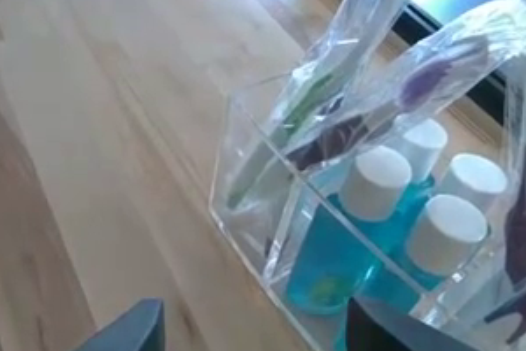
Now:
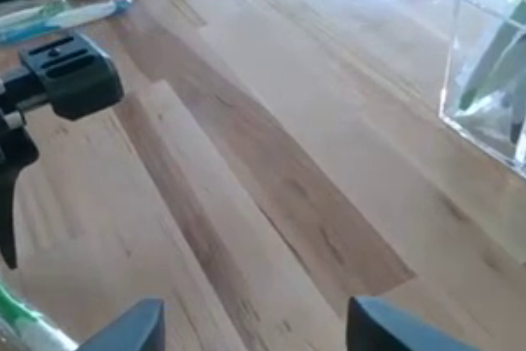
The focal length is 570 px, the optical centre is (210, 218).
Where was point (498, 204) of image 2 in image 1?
[235, 323]
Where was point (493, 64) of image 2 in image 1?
[257, 174]
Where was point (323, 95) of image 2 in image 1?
[99, 156]
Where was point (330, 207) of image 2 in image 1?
[59, 296]
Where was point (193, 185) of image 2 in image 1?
out of view
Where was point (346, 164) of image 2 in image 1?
[94, 245]
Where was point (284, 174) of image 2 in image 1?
[23, 244]
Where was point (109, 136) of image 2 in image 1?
out of view
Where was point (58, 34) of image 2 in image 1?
out of view
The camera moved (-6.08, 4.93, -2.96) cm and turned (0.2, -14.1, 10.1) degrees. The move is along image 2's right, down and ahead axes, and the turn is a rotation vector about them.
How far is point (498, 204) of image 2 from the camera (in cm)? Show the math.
In image 1: (235, 323)
Lens distortion: small
With the camera's turn undone = (235, 323) rotated by (-0.2, 14.1, -10.1) degrees = (399, 311)
Parallax in y = 311 − 204 = 107 px
Pixels from centre = 311 − 218 = 93 px
Depth = (focal length × move down − pixels from centre × move ahead) / parallax = (570 × 4.93 − 93 × (-2.96)) / 107 = (2810.1 − (-275.28)) / 107 = 3085.38 / 107 = 28.8 cm
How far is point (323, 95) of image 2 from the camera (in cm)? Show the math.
In image 1: (99, 156)
Lens distortion: small
With the camera's turn undone = (99, 156) rotated by (-0.2, 14.1, -10.1) degrees = (231, 167)
Parallax in x = 231 − 323 = -92 px
Pixels from centre = 231 − 210 = 21 px
Depth = (focal length × move right − pixels from centre × move ahead) / parallax = (570 × (-6.08) − 21 × (-2.96)) / (-92) = (-3465.6 − (-62.16)) / (-92) = -3403.44 / (-92) = 37.0 cm
